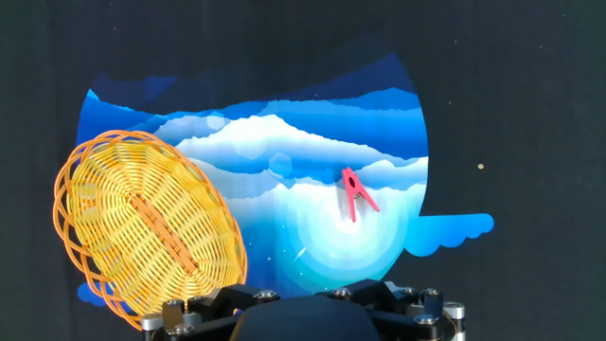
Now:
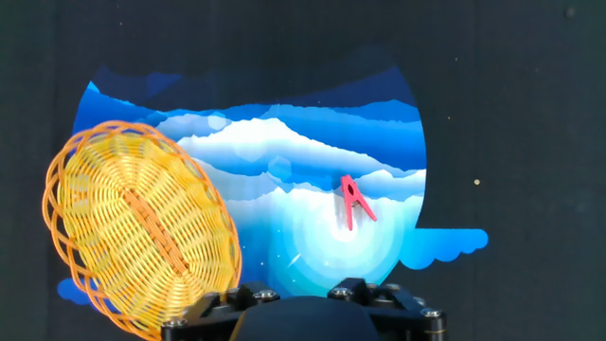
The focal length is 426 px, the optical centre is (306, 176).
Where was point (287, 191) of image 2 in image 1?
[289, 187]
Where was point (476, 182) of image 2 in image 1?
[480, 166]
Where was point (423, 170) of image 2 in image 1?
[425, 158]
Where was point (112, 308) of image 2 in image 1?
[128, 310]
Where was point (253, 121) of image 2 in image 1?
[251, 119]
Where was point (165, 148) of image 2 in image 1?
[165, 153]
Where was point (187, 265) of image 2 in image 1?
[197, 265]
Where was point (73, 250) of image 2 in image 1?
[87, 257]
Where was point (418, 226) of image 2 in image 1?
[421, 214]
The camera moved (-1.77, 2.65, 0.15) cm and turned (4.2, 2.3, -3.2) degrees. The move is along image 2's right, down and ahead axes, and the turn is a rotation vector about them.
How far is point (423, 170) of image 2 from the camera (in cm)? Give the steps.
Same point in image 1: (425, 158)
Lens distortion: small
With the camera's turn undone = (425, 158) rotated by (-4.2, -2.3, 3.2) degrees = (407, 195)
Disparity in y = 195 − 170 = 25 px
Pixels from centre = 195 − 176 = 19 px
Depth = (focal length × move down − pixels from centre × move ahead) / disparity = (426 × 2.65 − 19 × 0.15) / 25 = (1128.9 − 2.85) / 25 = 1126.05 / 25 = 45.0 cm
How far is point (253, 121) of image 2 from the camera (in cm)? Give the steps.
Same point in image 1: (251, 119)
Lens distortion: small
With the camera's turn undone = (251, 119) rotated by (-4.2, -2.3, 3.2) degrees = (236, 147)
Disparity in y = 147 − 121 = 26 px
Pixels from centre = 147 − 176 = -29 px
Depth = (focal length × move down − pixels from centre × move ahead) / disparity = (426 × 2.65 − (-29) × 0.15) / 26 = (1128.9 − (-4.35)) / 26 = 1133.25 / 26 = 43.6 cm
